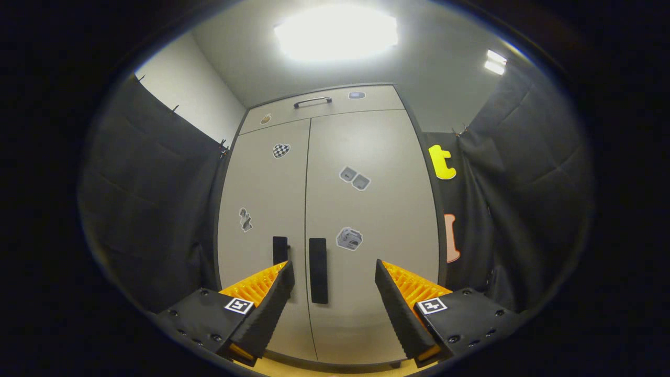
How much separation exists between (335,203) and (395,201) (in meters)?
0.11

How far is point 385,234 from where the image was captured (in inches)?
10.87

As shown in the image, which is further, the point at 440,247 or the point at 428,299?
the point at 440,247

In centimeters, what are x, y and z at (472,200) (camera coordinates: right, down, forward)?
(76.3, 4.9, 71.3)

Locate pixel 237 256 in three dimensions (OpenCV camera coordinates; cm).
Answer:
(-22.6, 16.8, 31.2)

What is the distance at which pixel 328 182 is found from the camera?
329 mm

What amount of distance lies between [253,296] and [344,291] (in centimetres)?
23.0

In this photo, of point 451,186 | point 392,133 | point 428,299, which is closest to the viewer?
point 428,299

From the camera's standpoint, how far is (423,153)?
1.007 feet

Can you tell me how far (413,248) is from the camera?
25.7 centimetres

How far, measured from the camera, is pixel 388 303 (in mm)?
93

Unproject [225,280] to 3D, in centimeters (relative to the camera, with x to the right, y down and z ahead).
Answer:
(-27.7, 25.0, 29.7)

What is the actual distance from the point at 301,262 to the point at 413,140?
1.191 feet

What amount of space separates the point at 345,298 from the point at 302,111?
52.0 cm

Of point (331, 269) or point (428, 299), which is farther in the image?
point (331, 269)

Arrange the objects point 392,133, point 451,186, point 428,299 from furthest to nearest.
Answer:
point 451,186
point 392,133
point 428,299

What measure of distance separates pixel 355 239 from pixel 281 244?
0.441 feet

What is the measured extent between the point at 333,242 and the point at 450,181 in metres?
0.86

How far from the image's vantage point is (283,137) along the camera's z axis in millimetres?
393

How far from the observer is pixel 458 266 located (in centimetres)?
64.8

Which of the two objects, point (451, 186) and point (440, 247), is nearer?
point (440, 247)

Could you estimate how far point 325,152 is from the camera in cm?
35.4

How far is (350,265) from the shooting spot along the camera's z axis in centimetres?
27.0
